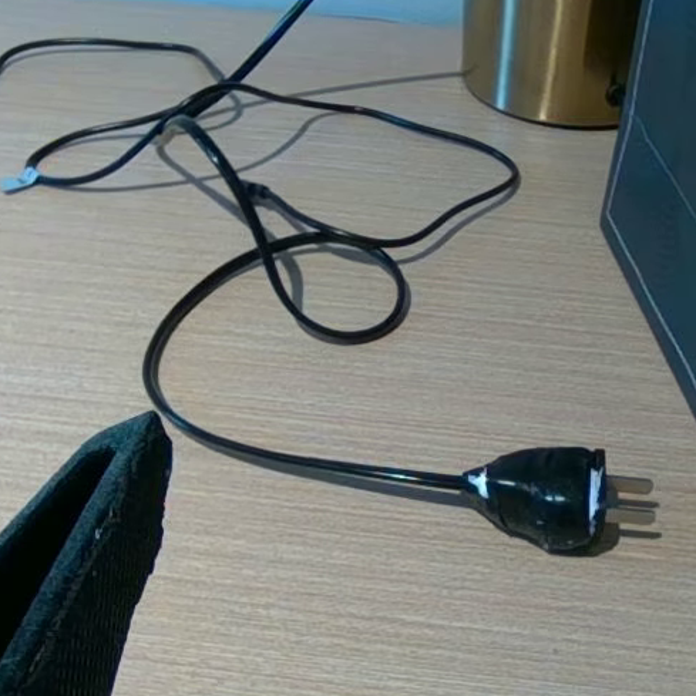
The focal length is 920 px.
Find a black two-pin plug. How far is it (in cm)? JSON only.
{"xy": [542, 491], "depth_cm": 28.7}
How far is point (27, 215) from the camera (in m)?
0.411
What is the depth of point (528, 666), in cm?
26.8
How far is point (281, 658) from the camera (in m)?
0.264
